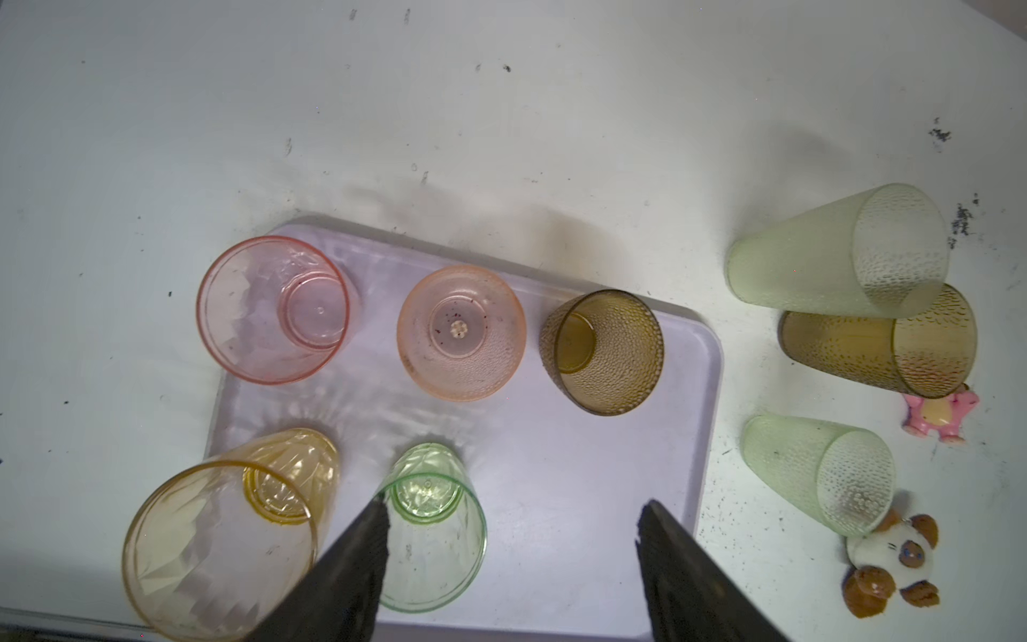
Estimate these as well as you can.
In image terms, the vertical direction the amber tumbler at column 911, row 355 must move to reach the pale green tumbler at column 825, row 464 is down.
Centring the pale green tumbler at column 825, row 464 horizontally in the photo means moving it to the left.
